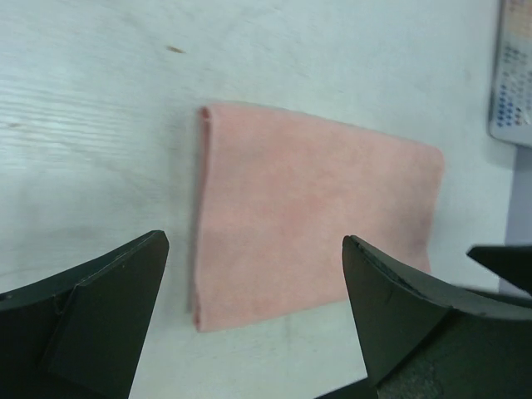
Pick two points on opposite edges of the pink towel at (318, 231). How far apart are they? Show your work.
Actual size ≈ 20.4 cm
Edges: (315, 306), (323, 120)
Size in the image = √((323 − 315)² + (306 − 120)²) = 186 px
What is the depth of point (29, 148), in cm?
20.7
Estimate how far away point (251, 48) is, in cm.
29.0
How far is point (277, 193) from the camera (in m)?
0.313
